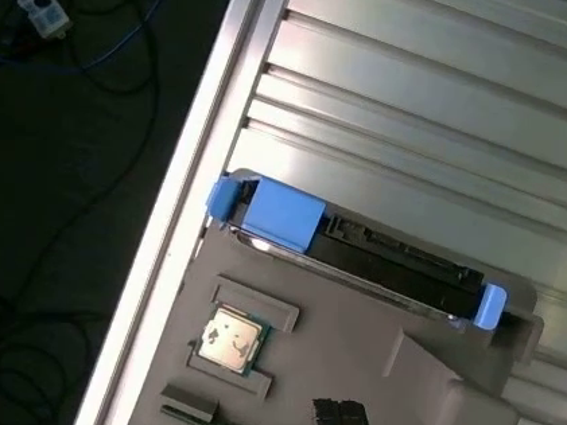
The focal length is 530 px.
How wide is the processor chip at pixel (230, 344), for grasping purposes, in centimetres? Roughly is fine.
Somewhere near 4 centimetres.
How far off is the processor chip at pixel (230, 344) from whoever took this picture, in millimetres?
Depth: 332 millimetres.
